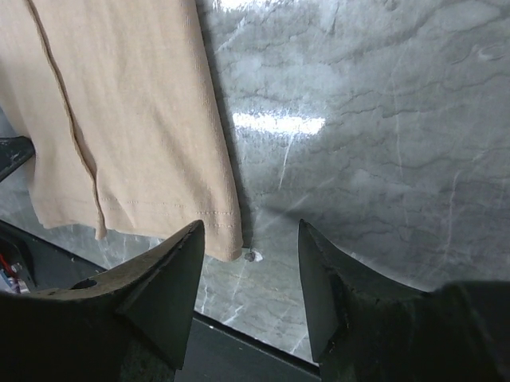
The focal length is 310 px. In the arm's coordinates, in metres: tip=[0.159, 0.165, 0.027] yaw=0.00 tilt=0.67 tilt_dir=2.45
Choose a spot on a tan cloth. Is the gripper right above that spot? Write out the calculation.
Tan cloth: pixel (105, 79)
Spot straight below the gripper: (270, 211)
Gap right in the image ≈ -0.112 m
Gap up in the image ≈ 0.059 m
Image right, in the arm's axes = (cos(yaw), sin(yaw)) = (cos(0.00), sin(0.00)) = (1.000, 0.000)
Image up, in the arm's axes = (-sin(yaw), cos(yaw)) = (0.000, 1.000)
Move = gap right × image right + gap up × image up = -0.112 × (1.000, 0.000) + 0.059 × (0.000, 1.000) = (-0.112, 0.059) m
Target = tip + move = (0.159, 0.165) + (-0.112, 0.059) = (0.047, 0.224) m
Distance to move = √((-0.112)² + 0.059²) = 0.127 m
Lined up (within 0.02 m)? 0.127 ≥ 0.02, so no
